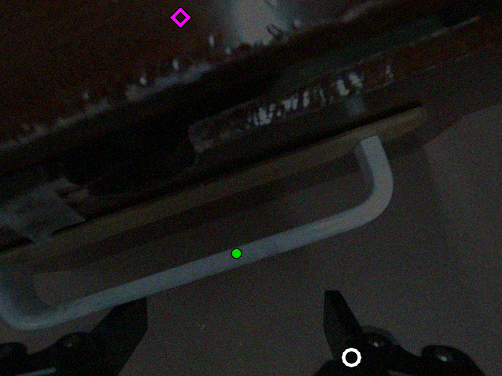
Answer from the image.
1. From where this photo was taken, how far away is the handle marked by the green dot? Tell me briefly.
The depth is 0.118 m.
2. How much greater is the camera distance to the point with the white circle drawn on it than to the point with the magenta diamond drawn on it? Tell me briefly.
0.028 m farther.
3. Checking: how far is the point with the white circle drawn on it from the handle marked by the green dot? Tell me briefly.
It's about 0.053 m.
